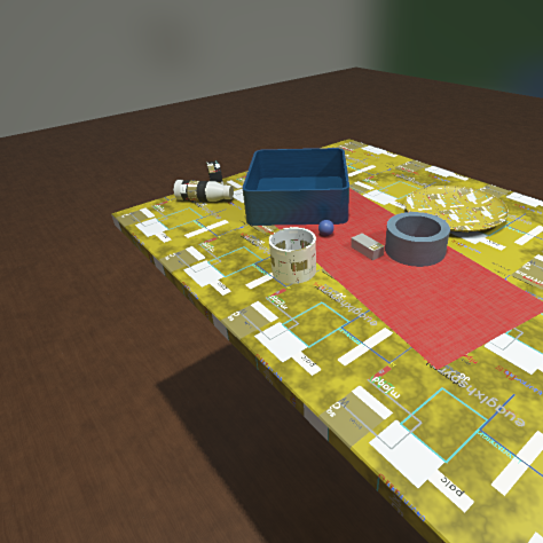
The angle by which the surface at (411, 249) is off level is 90°.
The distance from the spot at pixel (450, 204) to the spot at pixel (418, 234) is 15.9 centimetres.
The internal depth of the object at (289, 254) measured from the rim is 5.9 centimetres.
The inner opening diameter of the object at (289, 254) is 6.8 centimetres.
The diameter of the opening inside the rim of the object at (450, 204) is 19.4 centimetres.
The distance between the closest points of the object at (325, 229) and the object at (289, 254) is 7.7 centimetres.
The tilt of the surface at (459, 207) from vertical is 90°.
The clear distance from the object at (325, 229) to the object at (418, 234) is 9.9 centimetres.
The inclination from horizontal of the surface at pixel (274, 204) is 90°.
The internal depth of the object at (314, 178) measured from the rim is 6.8 centimetres.
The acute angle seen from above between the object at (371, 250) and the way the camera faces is 29°.
